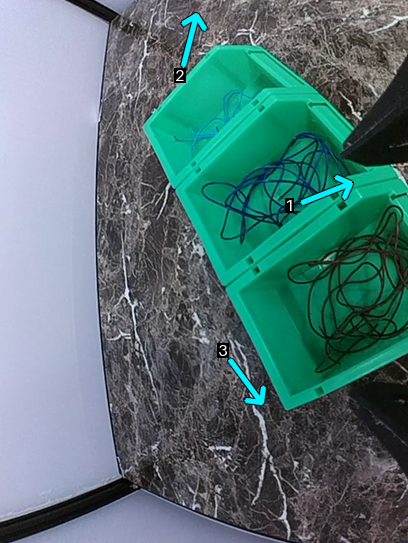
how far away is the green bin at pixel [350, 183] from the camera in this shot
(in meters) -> Roughly 0.207 meters.
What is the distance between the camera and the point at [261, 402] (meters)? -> Roughly 0.332 meters.
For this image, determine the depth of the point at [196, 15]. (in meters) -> Roughly 0.431 meters.
